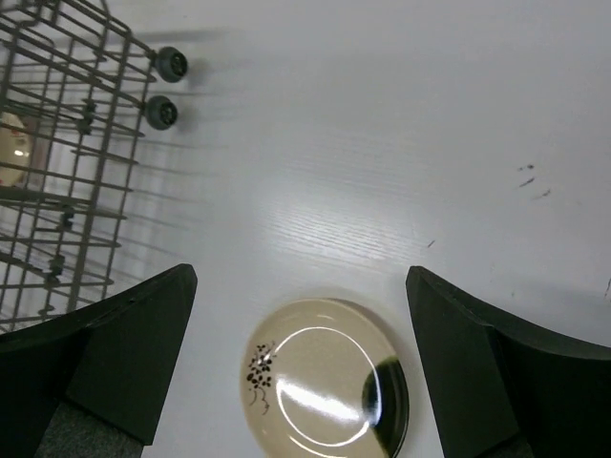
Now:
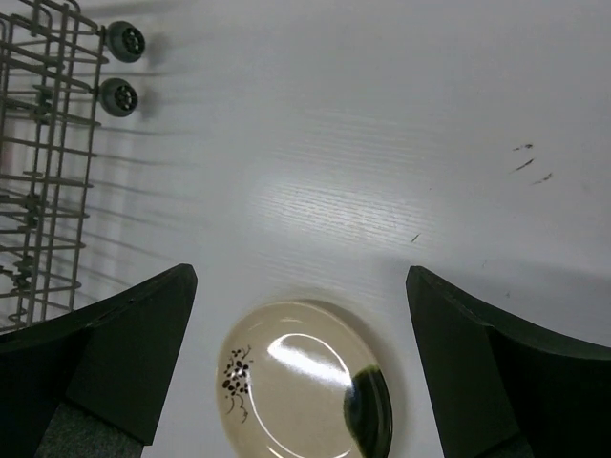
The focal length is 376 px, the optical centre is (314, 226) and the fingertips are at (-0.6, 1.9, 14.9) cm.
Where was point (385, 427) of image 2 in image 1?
[401, 414]
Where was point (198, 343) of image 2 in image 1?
[219, 340]
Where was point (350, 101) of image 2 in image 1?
[368, 124]
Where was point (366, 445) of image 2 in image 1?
[382, 431]
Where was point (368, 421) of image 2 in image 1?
[385, 407]
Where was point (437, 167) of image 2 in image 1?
[447, 183]
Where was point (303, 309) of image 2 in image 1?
[325, 306]
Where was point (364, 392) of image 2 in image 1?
[382, 381]
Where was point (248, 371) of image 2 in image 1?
[271, 366]
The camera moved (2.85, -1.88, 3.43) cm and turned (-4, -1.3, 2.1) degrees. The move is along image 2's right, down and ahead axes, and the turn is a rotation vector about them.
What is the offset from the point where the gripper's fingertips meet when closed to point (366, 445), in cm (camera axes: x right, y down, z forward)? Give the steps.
Same point in image 1: (382, 431)
Lens distortion: small
Corrected for the turn = (382, 431) rotated by (4, 1.3, -2.1) degrees = (395, 396)
Disparity in y = 396 − 445 = -49 px
Pixels from centre = 396 − 226 = 170 px
Depth = (focal length × move down − pixels from centre × move ahead) / disparity = (376 × (-1.88) − 170 × 3.43) / (-49) = (-706.88 − 583.1) / (-49) = -1289.98 / (-49) = 26.3 cm
Right of the camera ≈ 3.7 cm
Down from the camera ≈ 15.5 cm
Offset = (right, down, depth) − fingertips = (3.7, 15.5, 26.3) − (-0.6, 1.9, 14.9) = (4.3, 13.6, 11.4) cm
If I closed now, would that point be between the fingertips? no
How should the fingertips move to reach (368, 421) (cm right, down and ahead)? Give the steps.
Same point in image 1: (385, 407)
Lens distortion: small
Corrected for the turn = (385, 407) rotated by (4, 1.3, -2.1) degrees = (398, 374)
Disparity in y = 374 − 421 = -47 px
Pixels from centre = 374 − 226 = 148 px
Depth = (focal length × move down − pixels from centre × move ahead) / disparity = (376 × (-1.88) − 148 × 3.43) / (-47) = (-706.88 − 507.64) / (-47) = -1214.52 / (-47) = 25.8 cm
Right of the camera = (x − centre x) × depth / focal length = (368 − 314) × 25.8 / 376 = 3.7 cm
Down from the camera = (y − centre y) × depth / focal length = (421 − 226) × 25.8 / 376 = 13.4 cm
Offset = (right, down, depth) − fingertips = (3.7, 13.4, 25.8) − (-0.6, 1.9, 14.9) = (4.3, 11.5, 10.9) cm
If I closed now, would that point be between the fingertips? no
